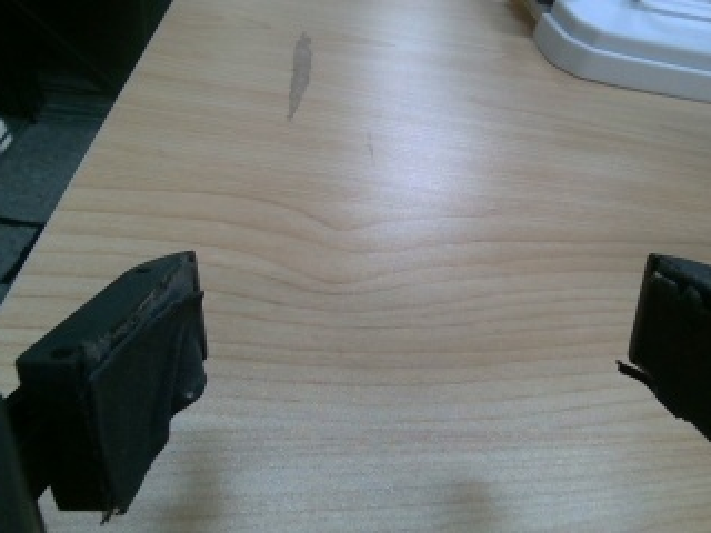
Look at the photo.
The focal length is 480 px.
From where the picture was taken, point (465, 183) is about 22 centimetres away.
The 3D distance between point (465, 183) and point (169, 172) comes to 13 centimetres.
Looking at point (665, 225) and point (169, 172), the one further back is point (665, 225).
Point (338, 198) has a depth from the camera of 20 centimetres.
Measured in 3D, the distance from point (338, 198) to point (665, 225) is 16 centimetres.
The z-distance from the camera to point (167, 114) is 22 centimetres.
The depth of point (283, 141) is 22 centimetres.
